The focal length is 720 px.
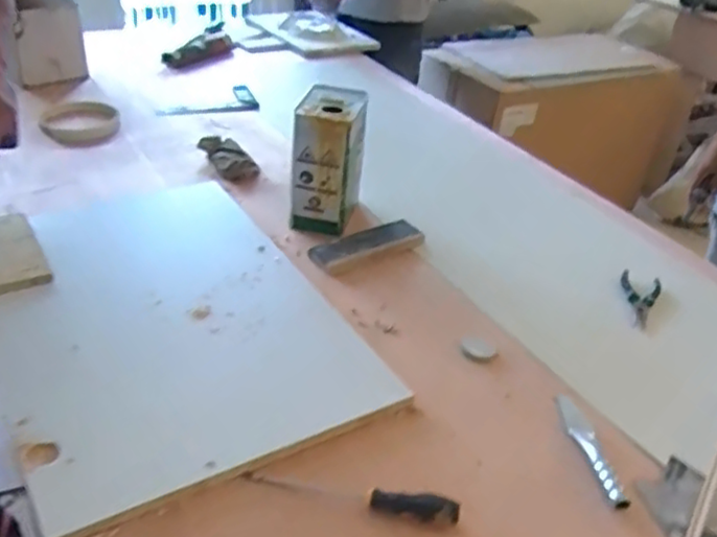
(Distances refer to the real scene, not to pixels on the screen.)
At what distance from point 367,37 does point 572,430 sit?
1.700 metres

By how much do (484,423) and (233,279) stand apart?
0.452m

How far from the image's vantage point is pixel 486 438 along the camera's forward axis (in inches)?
36.67

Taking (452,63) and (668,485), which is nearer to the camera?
(668,485)

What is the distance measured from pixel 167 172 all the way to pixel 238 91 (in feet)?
1.468

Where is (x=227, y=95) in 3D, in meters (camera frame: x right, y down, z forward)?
(-0.378, -0.498, 2.074)

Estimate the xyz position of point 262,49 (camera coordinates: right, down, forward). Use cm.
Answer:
(-28.9, -66.3, 218.0)

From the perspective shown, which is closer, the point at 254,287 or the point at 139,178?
the point at 254,287

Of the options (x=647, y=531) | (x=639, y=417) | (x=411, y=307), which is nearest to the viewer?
(x=647, y=531)

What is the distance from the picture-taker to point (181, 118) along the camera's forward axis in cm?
169.0

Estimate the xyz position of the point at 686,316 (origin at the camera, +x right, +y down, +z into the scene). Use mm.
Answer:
(604, 88, 1327)

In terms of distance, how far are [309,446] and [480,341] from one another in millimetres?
339

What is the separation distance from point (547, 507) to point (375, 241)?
1.942ft

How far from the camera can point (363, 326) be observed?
113.7 centimetres

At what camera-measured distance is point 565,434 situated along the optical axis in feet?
3.108

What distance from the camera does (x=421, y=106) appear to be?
1957 mm

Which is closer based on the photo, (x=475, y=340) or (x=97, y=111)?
(x=475, y=340)

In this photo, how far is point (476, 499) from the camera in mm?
844

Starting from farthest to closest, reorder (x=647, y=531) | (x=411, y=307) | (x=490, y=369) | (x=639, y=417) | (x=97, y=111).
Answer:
(x=97, y=111) → (x=639, y=417) → (x=411, y=307) → (x=490, y=369) → (x=647, y=531)

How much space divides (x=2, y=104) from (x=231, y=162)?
1.526ft

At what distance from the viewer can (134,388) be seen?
3.460ft

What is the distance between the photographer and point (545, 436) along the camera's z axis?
3.086ft

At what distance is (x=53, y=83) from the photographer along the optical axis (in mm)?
1796
